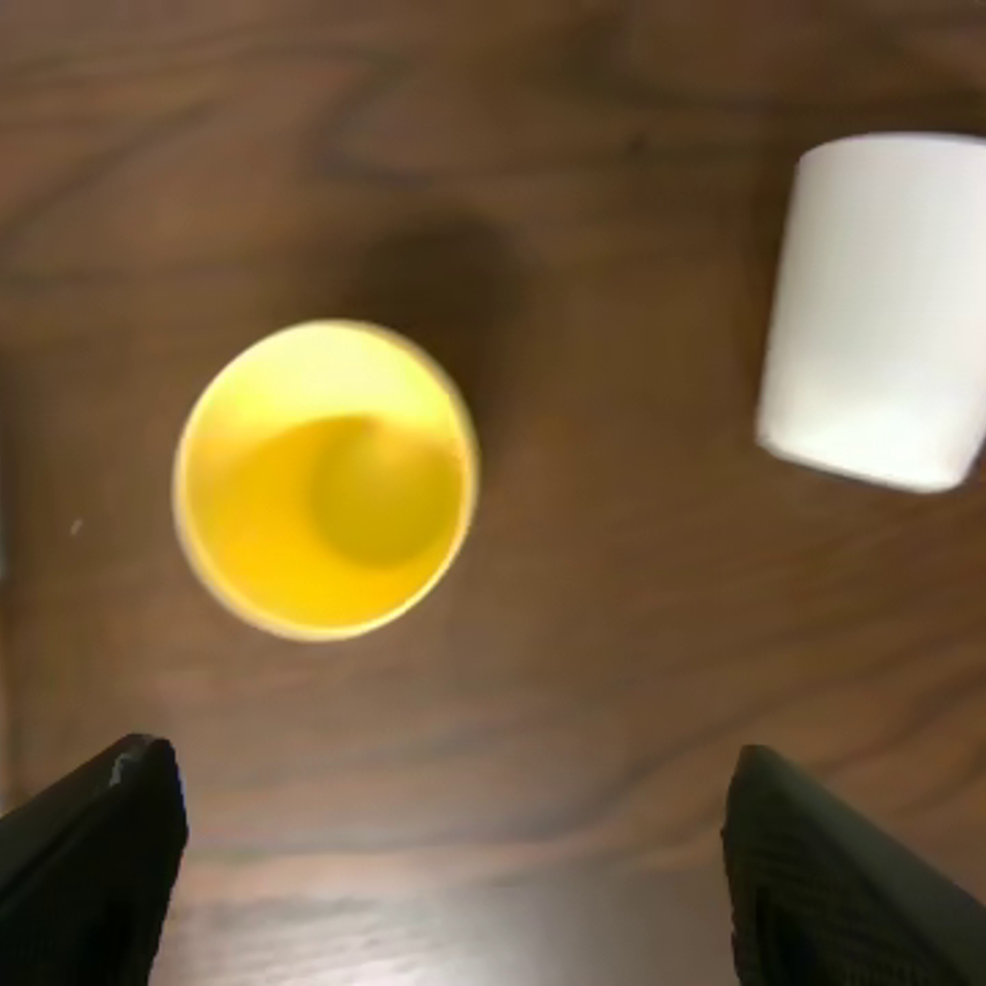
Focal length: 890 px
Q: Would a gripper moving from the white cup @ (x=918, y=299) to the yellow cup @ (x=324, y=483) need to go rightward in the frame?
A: no
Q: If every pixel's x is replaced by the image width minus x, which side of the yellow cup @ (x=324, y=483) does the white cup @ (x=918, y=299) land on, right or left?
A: left
